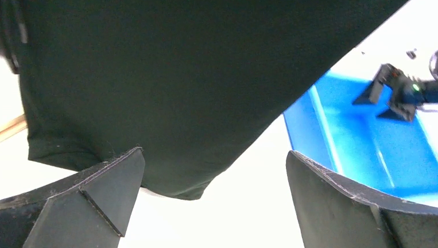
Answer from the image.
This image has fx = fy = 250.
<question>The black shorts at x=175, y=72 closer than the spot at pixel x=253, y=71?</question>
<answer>no</answer>
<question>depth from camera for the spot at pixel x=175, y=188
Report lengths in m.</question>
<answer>Estimated at 0.345m.</answer>
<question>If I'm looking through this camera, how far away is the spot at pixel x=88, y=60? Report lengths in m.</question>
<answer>0.225m.</answer>
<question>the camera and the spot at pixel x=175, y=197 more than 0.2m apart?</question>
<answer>yes</answer>
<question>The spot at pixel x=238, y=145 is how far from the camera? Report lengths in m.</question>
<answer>Close to 0.227m.</answer>
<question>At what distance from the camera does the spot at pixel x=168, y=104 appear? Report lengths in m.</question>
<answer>Close to 0.230m.</answer>
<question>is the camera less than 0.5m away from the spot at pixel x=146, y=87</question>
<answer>yes</answer>
